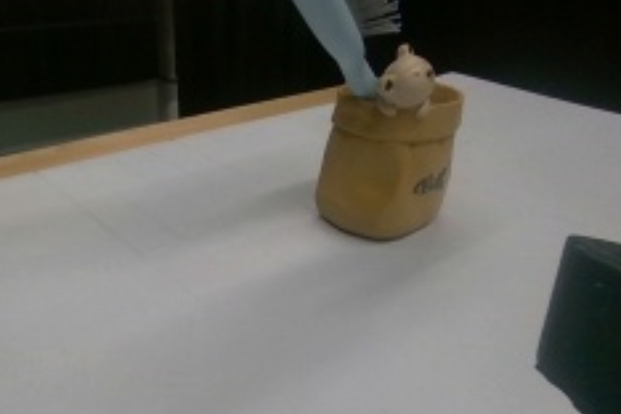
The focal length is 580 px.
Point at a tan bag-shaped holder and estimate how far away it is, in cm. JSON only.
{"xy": [386, 160], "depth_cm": 31.8}
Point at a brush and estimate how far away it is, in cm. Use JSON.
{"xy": [346, 3], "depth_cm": 27.3}
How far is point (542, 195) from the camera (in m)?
0.40
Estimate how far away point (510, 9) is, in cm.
131.4
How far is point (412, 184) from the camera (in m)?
0.33
